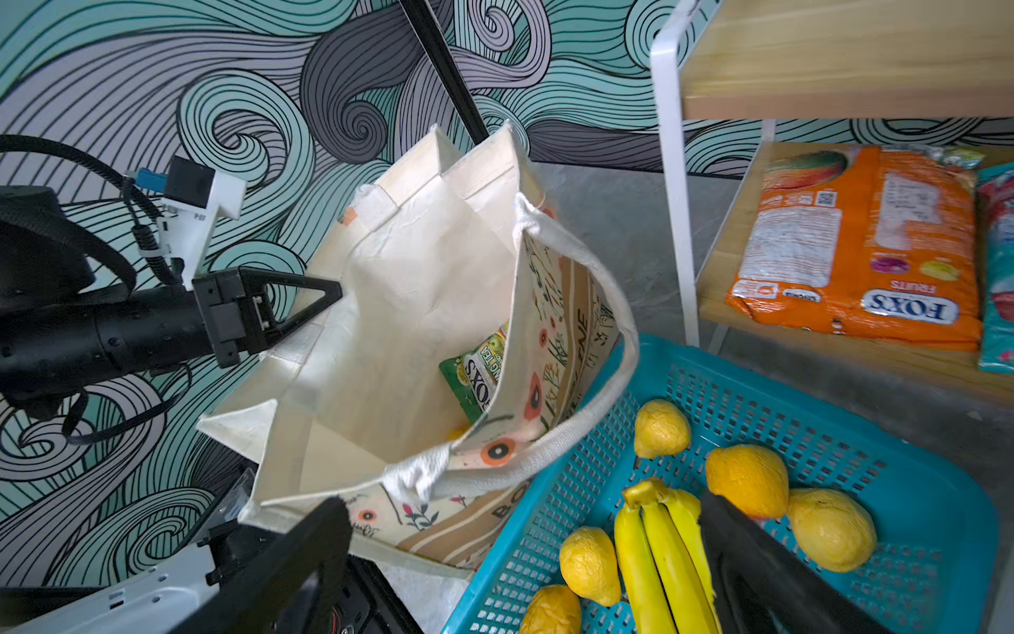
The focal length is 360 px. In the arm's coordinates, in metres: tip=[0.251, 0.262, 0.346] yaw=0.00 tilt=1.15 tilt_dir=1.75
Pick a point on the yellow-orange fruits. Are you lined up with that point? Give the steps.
Yellow-orange fruits: pixel (746, 481)
Going straight down, the gripper lands at: (643, 573)
Error right in the image ≈ 0.101 m
Error up in the image ≈ 0.057 m
Image right, in the arm's axes = (cos(yaw), sin(yaw)) = (cos(0.00), sin(0.00)) = (1.000, 0.000)
Image up, in the arm's axes = (-sin(yaw), cos(yaw)) = (0.000, 1.000)
Move = error right · image right + error up · image up = 0.101 · (1.000, 0.000) + 0.057 · (0.000, 1.000) = (0.101, 0.057) m
New position = tip + move = (0.251, 0.262) + (0.101, 0.057) = (0.352, 0.319) m
Distance to move = √(0.101² + 0.057²) = 0.116 m
Lined up (within 0.02 m)? 0.116 ≥ 0.02, so no
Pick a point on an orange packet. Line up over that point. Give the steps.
Orange packet: pixel (856, 246)
Going straight down, the gripper lands at: (643, 573)
Error right in the image ≈ 0.198 m
Error up in the image ≈ 0.166 m
Image right, in the arm's axes = (cos(yaw), sin(yaw)) = (cos(0.00), sin(0.00)) = (1.000, 0.000)
Image up, in the arm's axes = (-sin(yaw), cos(yaw)) = (0.000, 1.000)
Move = error right · image right + error up · image up = 0.198 · (1.000, 0.000) + 0.166 · (0.000, 1.000) = (0.198, 0.166) m
New position = tip + move = (0.251, 0.262) + (0.198, 0.166) = (0.449, 0.428) m
Distance to move = √(0.198² + 0.166²) = 0.258 m
Lined up before the move (within 0.02 m)? 0.258 ≥ 0.02, so no
